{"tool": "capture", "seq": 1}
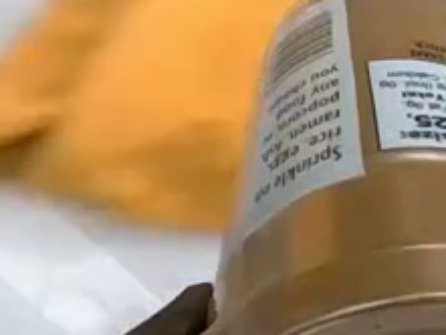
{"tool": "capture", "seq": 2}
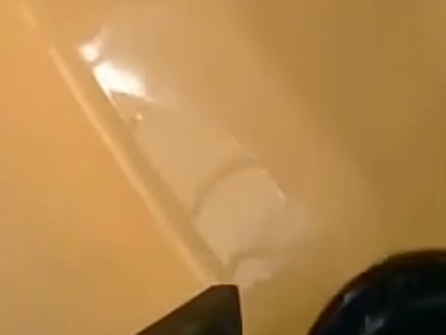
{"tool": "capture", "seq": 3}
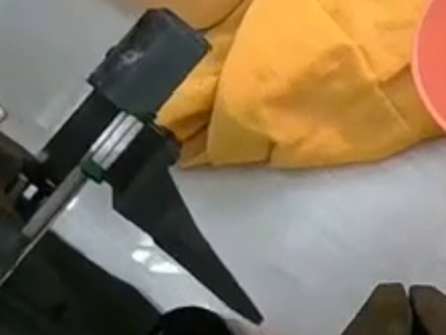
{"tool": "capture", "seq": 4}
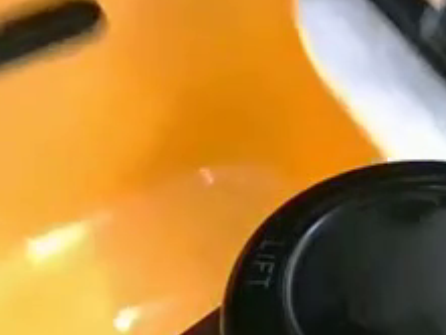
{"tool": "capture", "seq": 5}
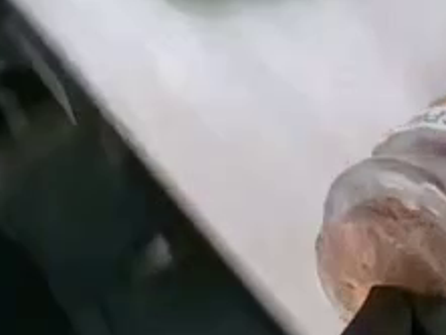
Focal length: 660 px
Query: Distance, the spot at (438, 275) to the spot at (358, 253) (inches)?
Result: 0.6 inches.
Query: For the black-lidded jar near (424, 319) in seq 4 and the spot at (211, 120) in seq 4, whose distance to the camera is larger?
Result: The spot at (211, 120) in seq 4.
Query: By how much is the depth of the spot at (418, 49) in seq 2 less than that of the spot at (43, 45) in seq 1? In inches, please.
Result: 7.4 inches.
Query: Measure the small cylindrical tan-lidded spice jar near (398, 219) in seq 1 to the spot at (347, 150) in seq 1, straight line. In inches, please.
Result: 0.6 inches.
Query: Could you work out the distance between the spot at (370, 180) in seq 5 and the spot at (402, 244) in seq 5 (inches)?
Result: 0.5 inches.
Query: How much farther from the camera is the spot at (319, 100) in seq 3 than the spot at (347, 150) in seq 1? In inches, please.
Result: 10.8 inches.
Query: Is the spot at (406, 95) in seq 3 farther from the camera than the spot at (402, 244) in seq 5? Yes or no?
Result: Yes.
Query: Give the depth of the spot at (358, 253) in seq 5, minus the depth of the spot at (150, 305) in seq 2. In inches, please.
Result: -3.5 inches.
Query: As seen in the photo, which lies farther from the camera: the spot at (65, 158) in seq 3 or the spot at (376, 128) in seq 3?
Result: The spot at (376, 128) in seq 3.
